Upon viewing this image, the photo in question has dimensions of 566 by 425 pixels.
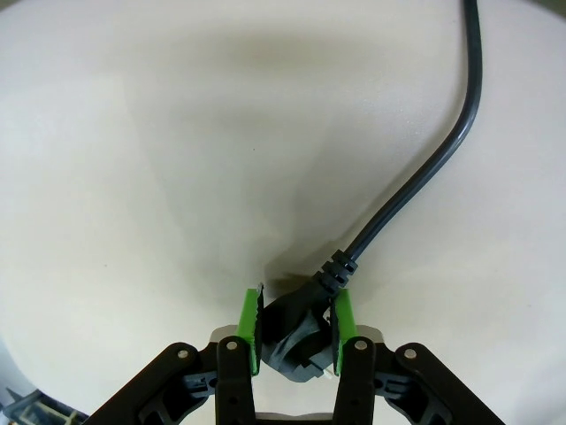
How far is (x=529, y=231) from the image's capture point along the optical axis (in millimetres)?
137

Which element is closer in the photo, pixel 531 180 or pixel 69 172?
pixel 531 180

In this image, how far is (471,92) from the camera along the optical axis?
0.114 m

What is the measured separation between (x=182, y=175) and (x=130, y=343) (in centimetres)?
14.0

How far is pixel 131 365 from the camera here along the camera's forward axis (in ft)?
0.708

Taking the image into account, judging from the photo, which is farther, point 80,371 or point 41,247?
point 80,371

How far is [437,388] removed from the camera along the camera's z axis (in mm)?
78

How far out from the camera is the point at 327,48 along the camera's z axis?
0.119 meters

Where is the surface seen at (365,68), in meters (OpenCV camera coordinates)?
(0.034, -0.063, 0.120)

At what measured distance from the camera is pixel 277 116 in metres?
0.132

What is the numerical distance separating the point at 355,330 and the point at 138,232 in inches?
4.88

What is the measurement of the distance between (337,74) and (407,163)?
0.161 ft

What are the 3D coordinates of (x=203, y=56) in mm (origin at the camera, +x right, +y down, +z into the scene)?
(-35, -71, 125)

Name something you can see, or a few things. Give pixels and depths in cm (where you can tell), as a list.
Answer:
- thin black cable [424,171]
- black round plug [294,338]: 13.3 cm

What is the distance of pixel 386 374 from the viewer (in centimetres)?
9.2

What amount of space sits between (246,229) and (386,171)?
0.235ft

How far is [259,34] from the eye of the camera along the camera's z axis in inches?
4.69

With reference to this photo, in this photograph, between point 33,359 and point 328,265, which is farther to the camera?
point 33,359
